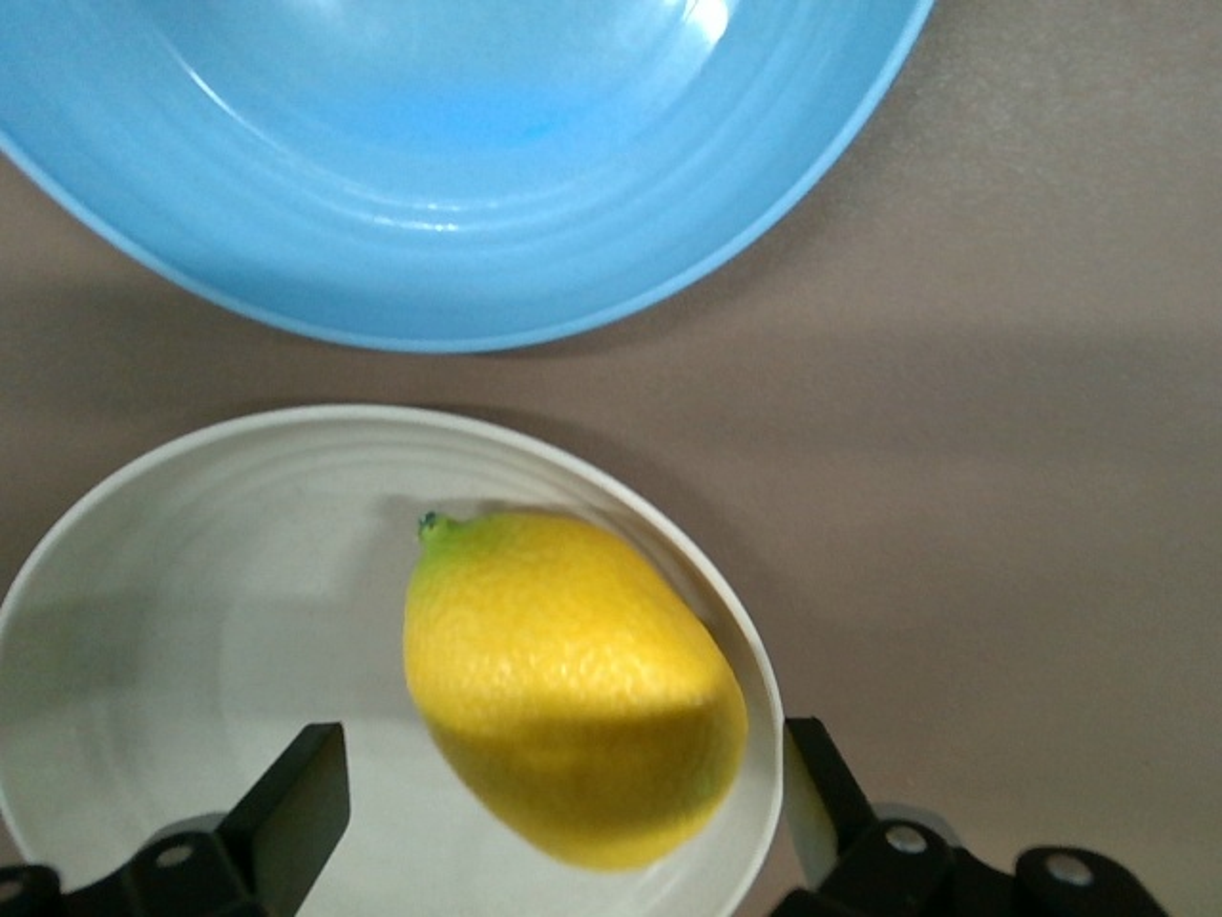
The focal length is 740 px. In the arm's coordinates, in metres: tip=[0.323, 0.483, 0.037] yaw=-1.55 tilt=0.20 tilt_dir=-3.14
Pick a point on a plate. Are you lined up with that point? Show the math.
Plate: at (210, 610)
Spot straight below the gripper: (567, 730)
Error right in the image ≈ -0.095 m
Error up in the image ≈ 0.012 m
Image right, in the arm's axes = (cos(yaw), sin(yaw)) = (cos(-1.55), sin(-1.55)) = (0.021, -1.000)
Image up, in the arm's axes = (-sin(yaw), cos(yaw)) = (1.000, 0.021)
Move = error right × image right + error up × image up = -0.095 × (0.021, -1.000) + 0.012 × (1.000, 0.021) = (0.010, 0.095) m
Goal = tip + move = (0.323, 0.483) + (0.010, 0.095) = (0.333, 0.578) m
Distance to move = √(0.010² + 0.095²) = 0.096 m
Lined up (within 0.02 m)? 0.096 ≥ 0.02, so no
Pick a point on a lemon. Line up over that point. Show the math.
Lemon: at (575, 692)
Spot straight below the gripper: (567, 730)
Error right in the image ≈ 0.003 m
Error up in the image ≈ 0.020 m
Image right, in the arm's axes = (cos(yaw), sin(yaw)) = (cos(-1.55), sin(-1.55)) = (0.021, -1.000)
Image up, in the arm's axes = (-sin(yaw), cos(yaw)) = (1.000, 0.021)
Move = error right × image right + error up × image up = 0.003 × (0.021, -1.000) + 0.020 × (1.000, 0.021) = (0.020, -0.003) m
Goal = tip + move = (0.323, 0.483) + (0.020, -0.003) = (0.343, 0.480) m
Distance to move = √(0.020² + (-0.003)²) = 0.02022 m
Lined up before moving (within 0.02 m)? 0.02022 ≥ 0.02, so no
